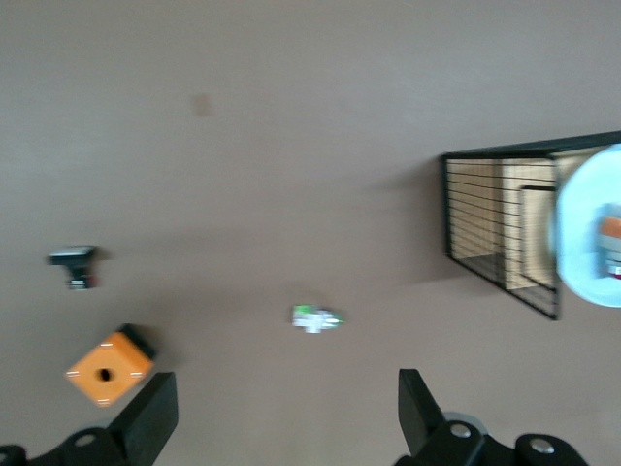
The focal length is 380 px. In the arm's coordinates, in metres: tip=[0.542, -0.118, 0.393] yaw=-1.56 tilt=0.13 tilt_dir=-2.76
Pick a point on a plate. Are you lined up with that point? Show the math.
Plate: at (591, 228)
Going straight down, the gripper lands at: (293, 223)
Offset right in the image ≈ 0.329 m
Offset up in the image ≈ 0.013 m
Image right, in the arm's axes = (cos(yaw), sin(yaw)) = (cos(-1.56), sin(-1.56)) = (0.011, -1.000)
Image up, in the arm's axes = (-sin(yaw), cos(yaw)) = (1.000, 0.011)
Move = offset right · image right + offset up · image up = 0.329 · (0.011, -1.000) + 0.013 · (1.000, 0.011) = (0.017, -0.329) m
Target = tip + move = (0.542, -0.118) + (0.017, -0.329) = (0.559, -0.447) m
Length of the move = √(0.017² + (-0.329)²) = 0.329 m
Lined up (within 0.02 m)? 0.329 ≥ 0.02, so no
